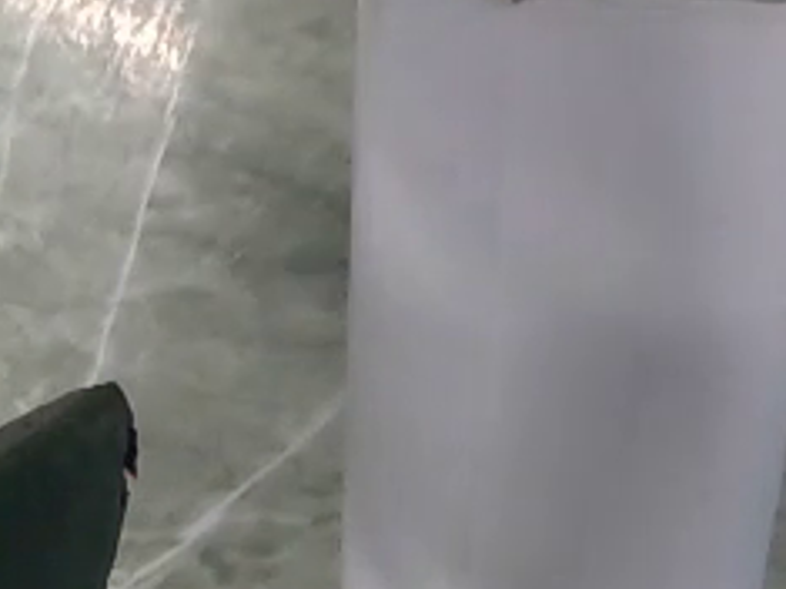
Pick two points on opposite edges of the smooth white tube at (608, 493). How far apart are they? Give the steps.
True size ~ 5.9 cm
Edges: (348, 481), (779, 501)
Apparent size = sqrt((779 - 348)**2 + (501 - 481)**2) = 431 px
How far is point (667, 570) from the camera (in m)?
0.167
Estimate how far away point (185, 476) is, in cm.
23.3
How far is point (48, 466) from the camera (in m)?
0.125
